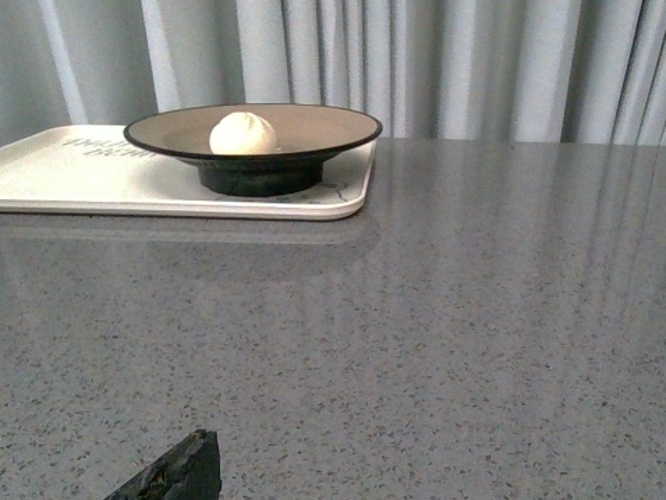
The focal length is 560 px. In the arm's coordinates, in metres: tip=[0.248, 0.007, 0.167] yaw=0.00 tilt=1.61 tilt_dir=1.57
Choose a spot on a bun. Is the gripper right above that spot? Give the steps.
Bun: at (243, 133)
Going straight down, the gripper lands: below the picture
Error right in the picture ≈ -0.131 m
Error up in the picture ≈ 0.405 m
Picture right, in the arm's axes = (cos(yaw), sin(yaw)) = (cos(0.00), sin(0.00)) = (1.000, 0.000)
Picture up, in the arm's axes = (-sin(yaw), cos(yaw)) = (0.000, 1.000)
Move = error right · picture right + error up · picture up = -0.131 · (1.000, 0.000) + 0.405 · (0.000, 1.000) = (-0.131, 0.405) m
New position = tip + move = (0.248, 0.007) + (-0.131, 0.405) = (0.117, 0.412) m
Length of the move = √((-0.131)² + 0.405²) = 0.426 m
Lined up (within 0.02 m)? 0.426 ≥ 0.02, so no
